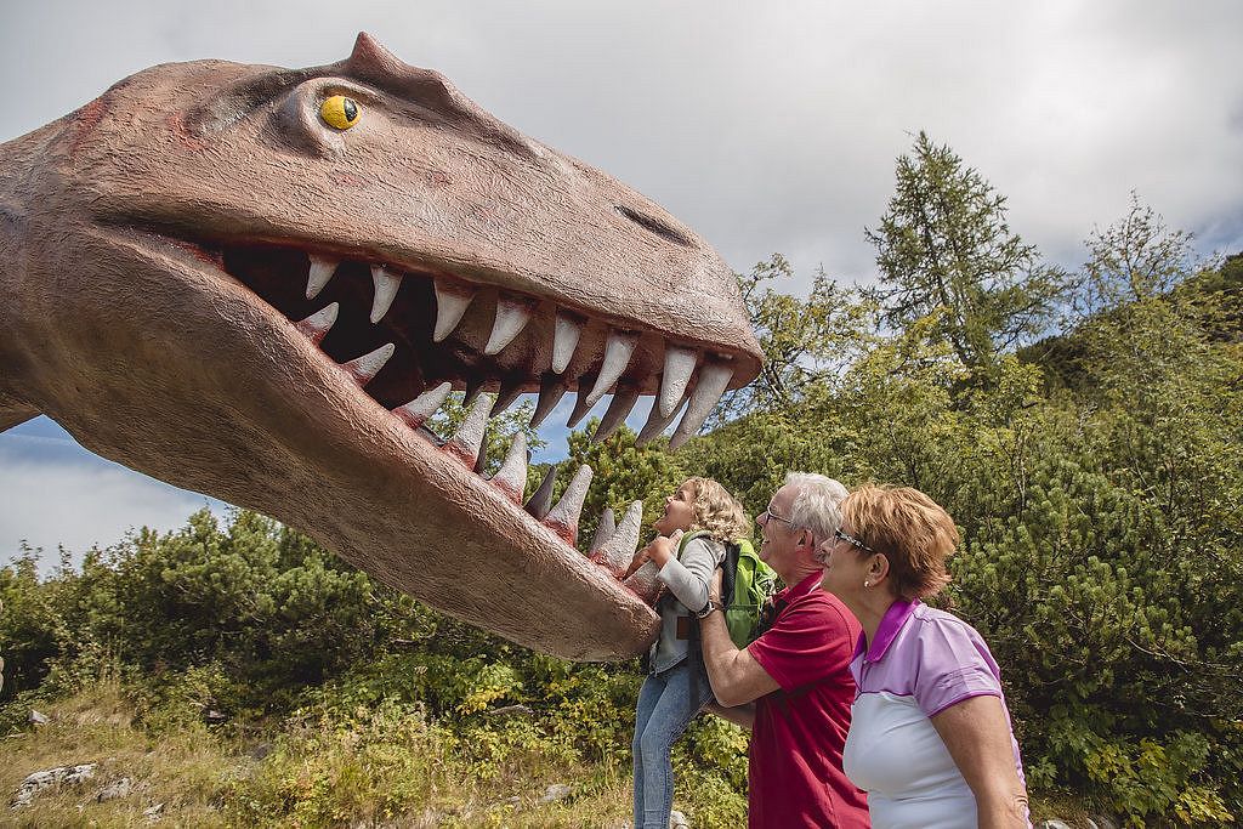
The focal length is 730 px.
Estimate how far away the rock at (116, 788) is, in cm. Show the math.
Endpoints: (96, 800), (132, 782)
Real size ≈ 35.8 cm
Size in the image = √((132 − 96)² + (800 − 782)²) = 40 px
Depth = focal length × real size / size in the image = 730 × 35.8 / 40 = 653.3 cm
